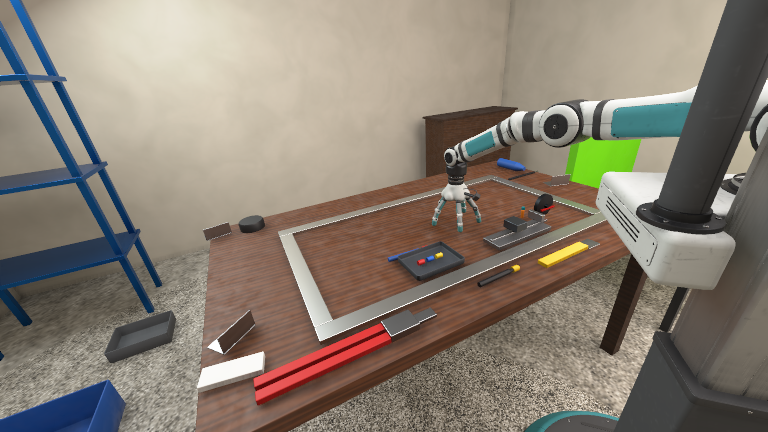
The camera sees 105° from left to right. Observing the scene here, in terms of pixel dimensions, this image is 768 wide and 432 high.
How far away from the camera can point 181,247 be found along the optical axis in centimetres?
267.2

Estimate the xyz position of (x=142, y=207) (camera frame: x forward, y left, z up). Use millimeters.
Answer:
(2432, 1989, 70)

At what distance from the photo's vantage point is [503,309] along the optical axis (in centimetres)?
78.0

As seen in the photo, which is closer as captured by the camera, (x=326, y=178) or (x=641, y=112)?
(x=641, y=112)

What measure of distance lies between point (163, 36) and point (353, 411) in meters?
2.726

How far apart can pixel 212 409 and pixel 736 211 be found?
2.986 ft

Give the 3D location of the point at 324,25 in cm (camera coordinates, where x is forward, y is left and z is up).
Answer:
(255.2, 51.4, 164.7)

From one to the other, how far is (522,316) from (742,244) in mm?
1533

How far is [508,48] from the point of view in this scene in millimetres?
3450

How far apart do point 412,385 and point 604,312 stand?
48.16 inches

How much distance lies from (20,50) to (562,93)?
14.052 feet

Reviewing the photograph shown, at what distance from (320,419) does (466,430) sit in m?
0.628

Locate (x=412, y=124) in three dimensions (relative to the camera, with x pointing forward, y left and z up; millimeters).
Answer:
(3280, -317, 1016)

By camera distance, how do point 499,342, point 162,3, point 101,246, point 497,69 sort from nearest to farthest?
point 499,342 → point 101,246 → point 162,3 → point 497,69

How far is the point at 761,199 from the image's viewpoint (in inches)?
13.78

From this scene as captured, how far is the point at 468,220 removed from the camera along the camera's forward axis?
48.18 inches

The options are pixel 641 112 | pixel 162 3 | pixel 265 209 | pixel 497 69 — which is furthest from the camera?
pixel 497 69

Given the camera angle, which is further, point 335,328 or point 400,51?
point 400,51

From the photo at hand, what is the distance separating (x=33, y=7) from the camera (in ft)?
5.954

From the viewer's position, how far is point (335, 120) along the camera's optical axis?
2.884m

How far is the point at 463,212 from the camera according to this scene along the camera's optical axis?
1239mm

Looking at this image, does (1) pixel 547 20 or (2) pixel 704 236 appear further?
(1) pixel 547 20

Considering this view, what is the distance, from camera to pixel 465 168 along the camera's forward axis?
3.481 feet
